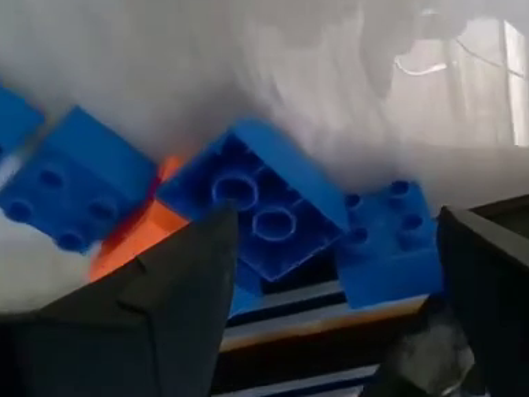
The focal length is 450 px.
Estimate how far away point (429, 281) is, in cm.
12.9
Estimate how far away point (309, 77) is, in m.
0.127
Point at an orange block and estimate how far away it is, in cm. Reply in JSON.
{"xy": [156, 221], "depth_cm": 11.6}
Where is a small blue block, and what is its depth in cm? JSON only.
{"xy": [77, 186], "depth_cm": 12.0}
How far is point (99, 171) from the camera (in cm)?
12.1
